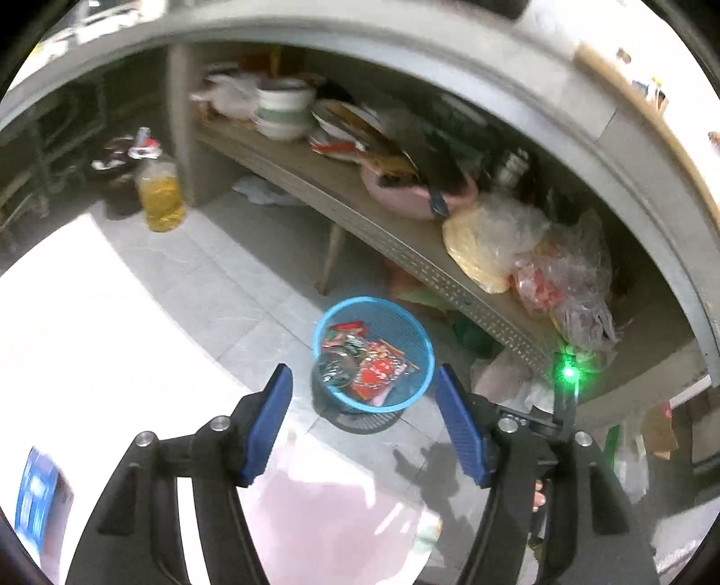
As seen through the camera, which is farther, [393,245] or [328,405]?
[328,405]

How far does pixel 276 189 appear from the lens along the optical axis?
94.9 cm

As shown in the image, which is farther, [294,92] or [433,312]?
[433,312]

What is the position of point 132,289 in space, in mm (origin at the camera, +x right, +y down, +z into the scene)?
(-708, -45, 651)

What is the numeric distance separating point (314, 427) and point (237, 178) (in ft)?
3.070

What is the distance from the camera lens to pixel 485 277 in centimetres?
47.8

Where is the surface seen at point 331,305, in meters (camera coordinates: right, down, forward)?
(-0.082, 0.005, 0.814)

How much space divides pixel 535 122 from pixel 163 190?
3.253 feet

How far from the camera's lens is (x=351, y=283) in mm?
875

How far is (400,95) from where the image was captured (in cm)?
60.3

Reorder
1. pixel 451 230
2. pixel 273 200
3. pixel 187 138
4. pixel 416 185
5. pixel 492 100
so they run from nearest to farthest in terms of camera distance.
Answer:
1. pixel 492 100
2. pixel 416 185
3. pixel 451 230
4. pixel 187 138
5. pixel 273 200

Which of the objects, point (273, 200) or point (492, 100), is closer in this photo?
point (492, 100)

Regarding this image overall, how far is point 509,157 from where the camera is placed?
563 millimetres

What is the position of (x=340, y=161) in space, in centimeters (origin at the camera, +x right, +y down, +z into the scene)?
(-4.4, -33.8, 60.0)

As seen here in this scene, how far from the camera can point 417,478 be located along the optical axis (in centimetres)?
59.6

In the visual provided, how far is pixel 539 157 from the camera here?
51.9 cm

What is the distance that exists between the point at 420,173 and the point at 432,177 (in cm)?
2.6

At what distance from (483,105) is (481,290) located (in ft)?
1.094

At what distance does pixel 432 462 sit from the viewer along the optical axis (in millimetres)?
627

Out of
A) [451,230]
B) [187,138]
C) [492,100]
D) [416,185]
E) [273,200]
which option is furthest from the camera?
[273,200]

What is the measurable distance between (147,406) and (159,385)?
6.8 centimetres

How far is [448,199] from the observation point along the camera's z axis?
17.89 inches

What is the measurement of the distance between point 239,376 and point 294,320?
21.9cm
